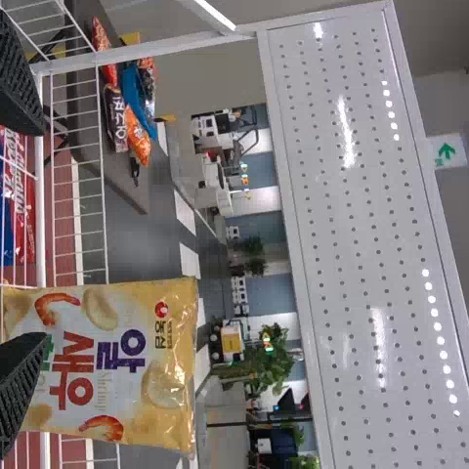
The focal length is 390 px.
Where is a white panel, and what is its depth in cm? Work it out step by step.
Position in the image: (362, 254)
Endpoints: (291, 266), (447, 231)
Apparent size = √((447 − 291)² + (266 − 231)²) = 160 px
Actual size ≈ 19.2 cm
Depth = focal length × actual size / apparent size = 390 × 19.2 / 160 = 46.8 cm
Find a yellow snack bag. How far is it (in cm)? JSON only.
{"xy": [107, 366], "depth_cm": 40.7}
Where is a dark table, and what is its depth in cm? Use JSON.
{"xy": [128, 191], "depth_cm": 158.3}
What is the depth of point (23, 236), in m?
0.537
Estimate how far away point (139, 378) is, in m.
0.407
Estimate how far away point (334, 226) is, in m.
0.482
